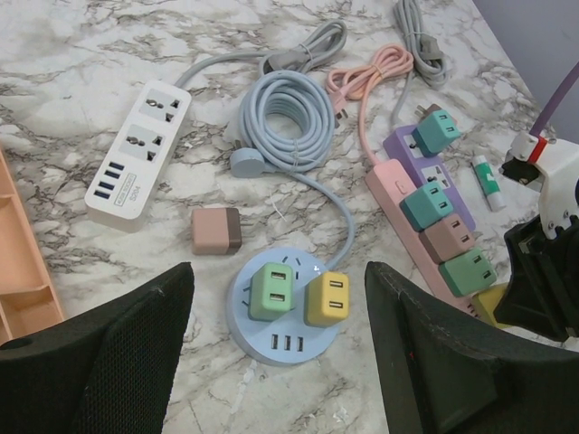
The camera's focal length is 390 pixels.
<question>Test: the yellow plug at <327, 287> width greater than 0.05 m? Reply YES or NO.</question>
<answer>NO</answer>
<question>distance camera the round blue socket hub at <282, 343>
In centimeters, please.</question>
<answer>approximately 34.5 cm</answer>
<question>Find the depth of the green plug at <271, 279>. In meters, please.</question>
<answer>approximately 0.315 m</answer>
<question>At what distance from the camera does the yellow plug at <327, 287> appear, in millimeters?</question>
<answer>approximately 333 mm</answer>
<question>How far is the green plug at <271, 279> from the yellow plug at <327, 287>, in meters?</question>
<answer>approximately 0.050 m</answer>
